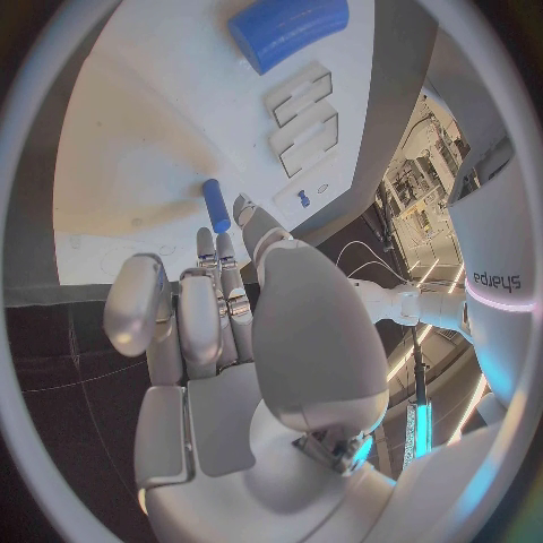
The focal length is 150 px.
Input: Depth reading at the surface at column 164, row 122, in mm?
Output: 71
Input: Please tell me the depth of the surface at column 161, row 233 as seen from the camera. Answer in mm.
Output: 157
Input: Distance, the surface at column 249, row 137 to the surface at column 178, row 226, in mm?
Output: 117
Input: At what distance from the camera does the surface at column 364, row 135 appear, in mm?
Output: 170
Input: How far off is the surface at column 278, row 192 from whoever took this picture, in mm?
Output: 209
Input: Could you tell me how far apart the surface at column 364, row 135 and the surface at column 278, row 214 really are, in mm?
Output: 179
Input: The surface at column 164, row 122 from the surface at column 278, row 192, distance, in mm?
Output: 163
